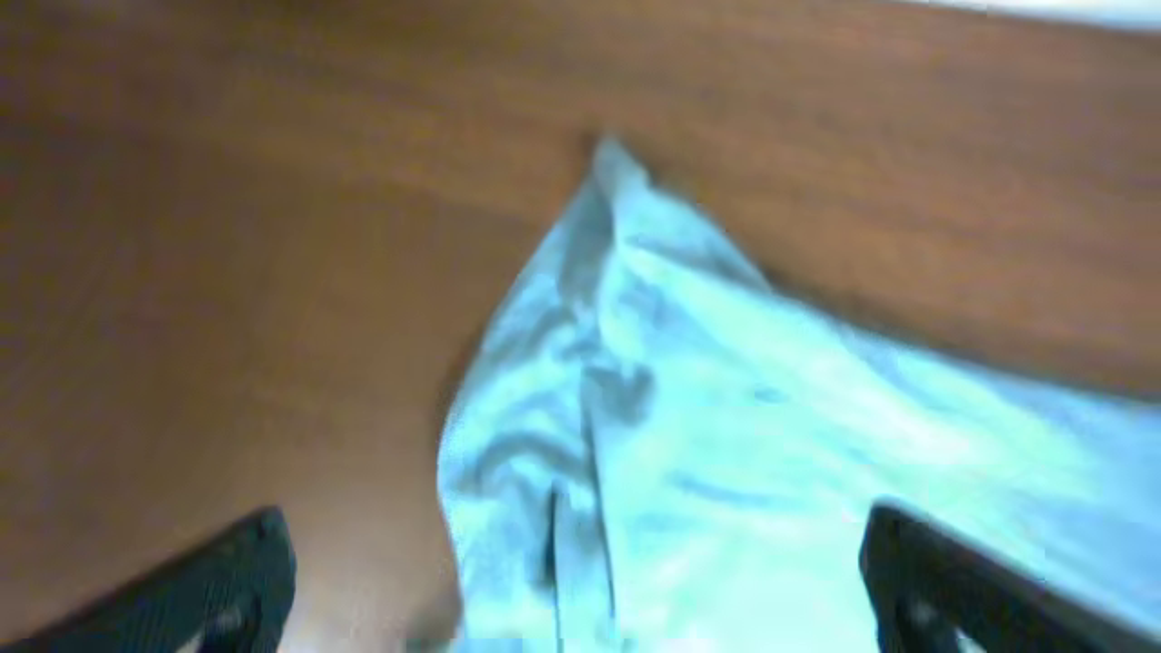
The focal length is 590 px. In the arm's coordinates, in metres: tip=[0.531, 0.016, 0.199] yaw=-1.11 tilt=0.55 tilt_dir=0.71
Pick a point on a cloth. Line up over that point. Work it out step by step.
Cloth: pixel (686, 427)
Spot straight below the gripper: (640, 427)
Offset right in the image ~ 0.022 m
Offset up in the image ~ 0.000 m
Image right, in the arm's axes = (cos(yaw), sin(yaw)) = (cos(-1.11), sin(-1.11)) = (0.445, -0.896)
Image up, in the arm's axes = (-sin(yaw), cos(yaw)) = (0.896, 0.445)
Move = offset right * image right + offset up * image up = 0.022 * (0.445, -0.896) + 0.000 * (0.896, 0.445) = (0.010, -0.020) m
Target = tip + move = (0.531, 0.016) + (0.010, -0.020) = (0.541, -0.004) m
Length of the move = sqrt(0.010**2 + (-0.020)**2) = 0.022 m
Lined up before the move (within 0.02 m)? 0.022 >= 0.02, so no
